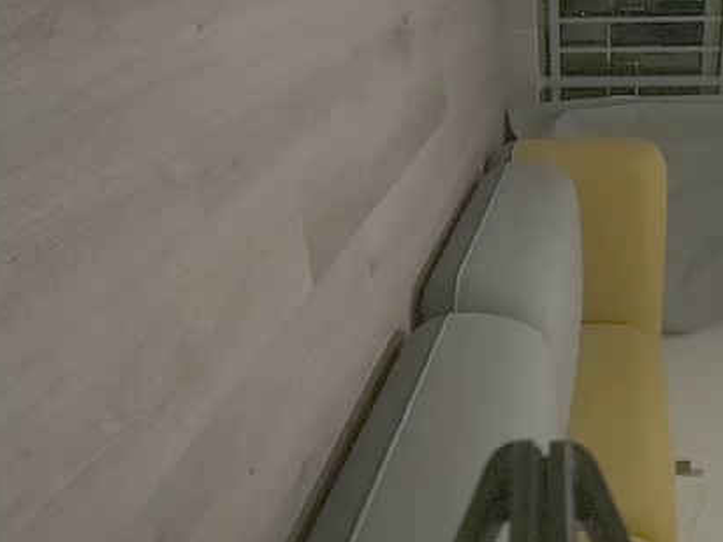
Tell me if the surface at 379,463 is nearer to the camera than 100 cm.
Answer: No.
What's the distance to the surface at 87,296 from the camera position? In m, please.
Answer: 0.901 m.
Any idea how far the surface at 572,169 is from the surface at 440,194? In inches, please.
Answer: 31.9 in.
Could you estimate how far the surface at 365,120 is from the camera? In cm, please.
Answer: 178.3 cm.
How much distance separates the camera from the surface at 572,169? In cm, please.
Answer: 306.8 cm.
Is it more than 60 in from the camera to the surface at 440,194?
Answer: Yes.
